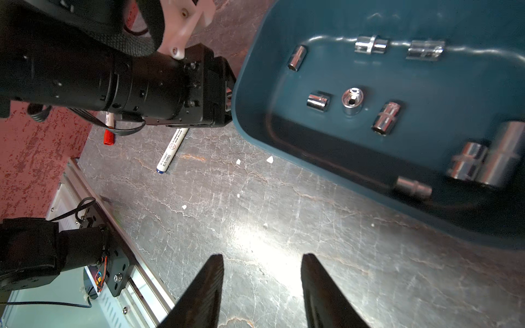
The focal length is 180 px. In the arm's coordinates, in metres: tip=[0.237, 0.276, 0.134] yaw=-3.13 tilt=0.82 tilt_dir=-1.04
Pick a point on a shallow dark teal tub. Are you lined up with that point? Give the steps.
Shallow dark teal tub: pixel (460, 93)
Spot straight below the gripper: (312, 235)
Gap right in the image ~ 0.136 m
Gap up in the image ~ 0.119 m
Image right, in the arm's axes = (cos(yaw), sin(yaw)) = (cos(-3.13), sin(-3.13)) = (-1.000, -0.012)
Image up, in the arm's axes = (-sin(yaw), cos(yaw)) = (0.012, -1.000)
Move = gap right * image right + gap up * image up = 0.136 * (-1.000, -0.012) + 0.119 * (0.012, -1.000) = (-0.135, -0.121) m
Goal = tip + move = (0.237, 0.276) + (-0.135, -0.121) = (0.102, 0.155) m
Length of the move = sqrt((-0.135)**2 + (-0.121)**2) = 0.181 m
Lined up (within 0.02 m)? 0.181 >= 0.02, so no
